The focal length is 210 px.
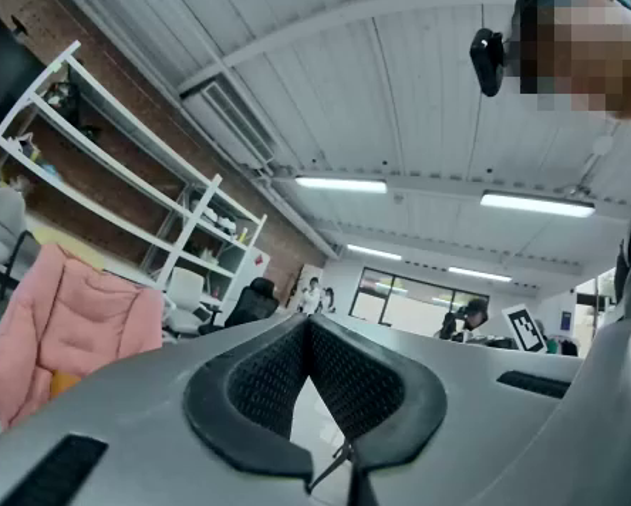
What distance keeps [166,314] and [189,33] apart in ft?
9.854

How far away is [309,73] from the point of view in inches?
61.77

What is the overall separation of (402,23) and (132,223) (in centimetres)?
340.1

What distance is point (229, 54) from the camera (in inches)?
53.63

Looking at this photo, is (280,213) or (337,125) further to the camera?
(280,213)

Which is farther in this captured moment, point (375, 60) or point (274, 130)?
point (274, 130)

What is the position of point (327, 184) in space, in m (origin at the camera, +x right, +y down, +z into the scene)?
(0.162, -0.882, 2.664)

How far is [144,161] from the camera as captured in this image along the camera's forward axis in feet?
6.690

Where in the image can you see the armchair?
(76,321)

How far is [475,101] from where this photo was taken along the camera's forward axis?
1.271m

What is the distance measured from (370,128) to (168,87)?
2.559 m

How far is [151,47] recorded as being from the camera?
1.494 meters

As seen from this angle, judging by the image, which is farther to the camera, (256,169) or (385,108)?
(256,169)

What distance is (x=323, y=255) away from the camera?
674.6 centimetres

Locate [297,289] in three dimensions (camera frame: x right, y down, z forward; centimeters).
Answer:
(-44.5, 93.2, 553.9)

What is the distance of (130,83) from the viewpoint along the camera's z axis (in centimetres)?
152.3

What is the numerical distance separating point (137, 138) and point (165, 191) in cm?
77.5

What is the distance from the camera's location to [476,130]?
1508 mm
